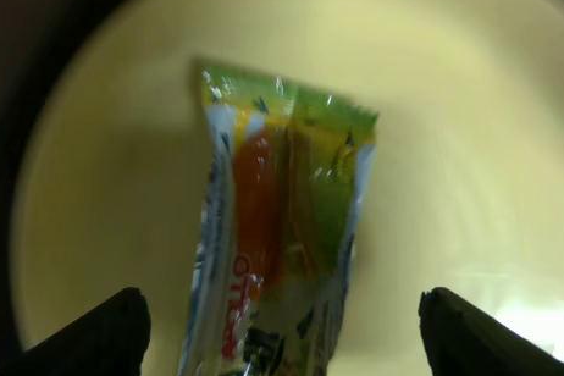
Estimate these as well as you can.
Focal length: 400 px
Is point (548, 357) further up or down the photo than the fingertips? Down.
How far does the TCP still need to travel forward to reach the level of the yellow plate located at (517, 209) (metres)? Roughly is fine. 0.03 m.
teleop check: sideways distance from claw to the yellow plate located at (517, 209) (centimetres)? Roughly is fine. Right by 7 cm.
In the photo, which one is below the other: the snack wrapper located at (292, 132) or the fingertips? The fingertips.
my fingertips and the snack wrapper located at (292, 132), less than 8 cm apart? Yep.
